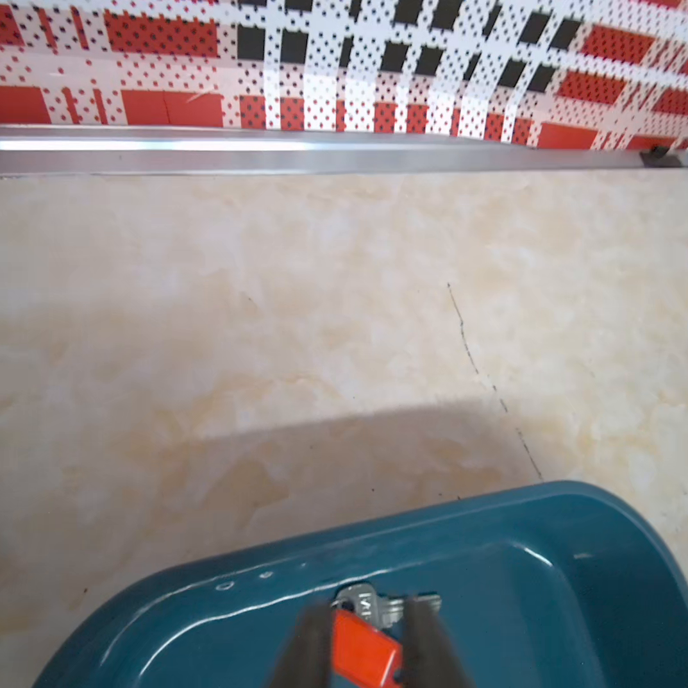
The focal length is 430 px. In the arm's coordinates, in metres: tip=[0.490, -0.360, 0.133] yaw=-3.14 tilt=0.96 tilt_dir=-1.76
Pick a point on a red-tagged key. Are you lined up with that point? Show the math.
Red-tagged key: at (367, 655)
Going straight down, the gripper lands at: (292, 617)
Gap right in the picture ≈ 0.032 m
Gap up in the picture ≈ -0.014 m
Picture right, in the arm's axes = (cos(yaw), sin(yaw)) = (cos(-3.14), sin(-3.14)) = (-1.000, -0.002)
Picture up, in the arm's axes = (-sin(yaw), cos(yaw)) = (0.002, -1.000)
Move = gap right * picture right + gap up * picture up = 0.032 * (-1.000, -0.002) + (-0.014) * (0.002, -1.000) = (-0.032, 0.014) m
New position = tip + move = (0.490, -0.360) + (-0.032, 0.014) = (0.458, -0.346) m
Length of the move = sqrt((-0.032)^2 + 0.014^2) = 0.035 m
Lined up (within 0.02 m)? 0.035 >= 0.02, so no
